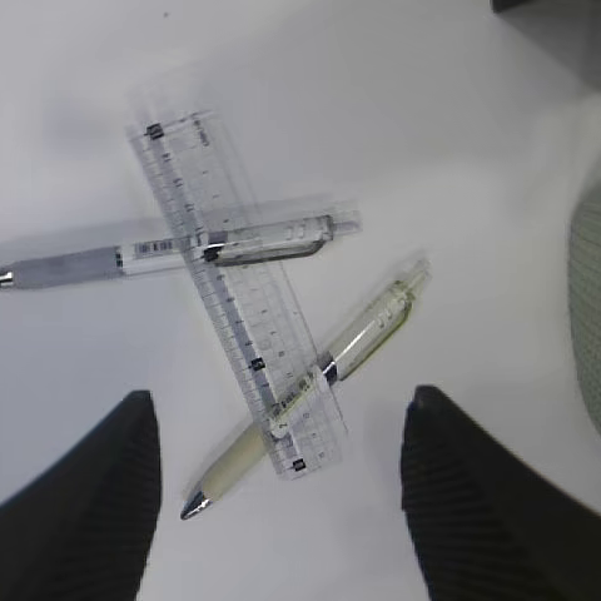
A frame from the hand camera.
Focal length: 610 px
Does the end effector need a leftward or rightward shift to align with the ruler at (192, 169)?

left

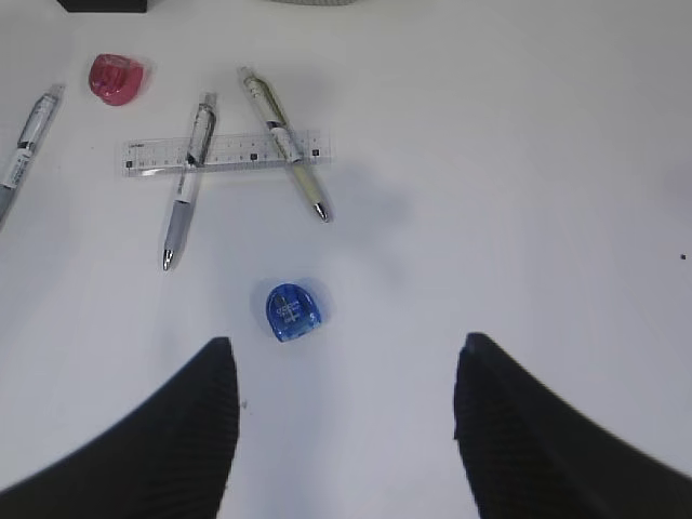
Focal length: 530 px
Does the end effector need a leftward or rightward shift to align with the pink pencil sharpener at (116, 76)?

left

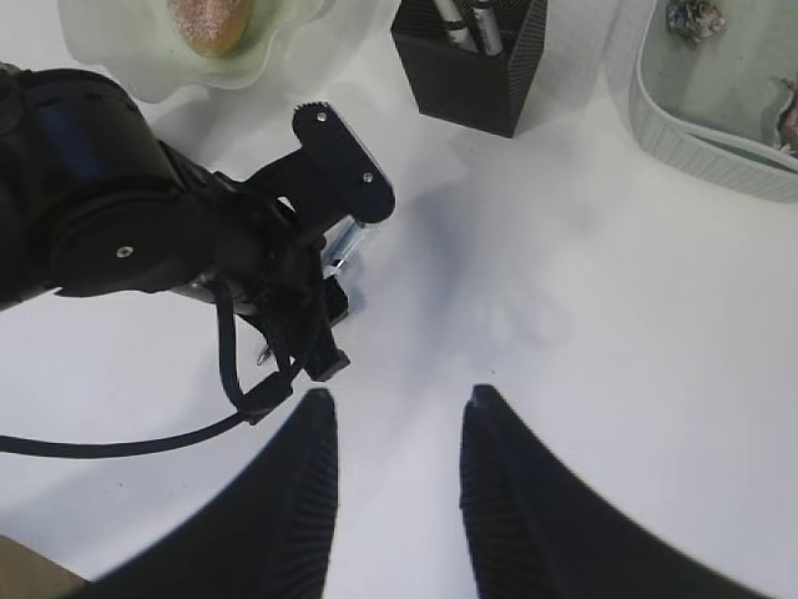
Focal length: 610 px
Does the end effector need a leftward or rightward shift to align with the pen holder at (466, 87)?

right

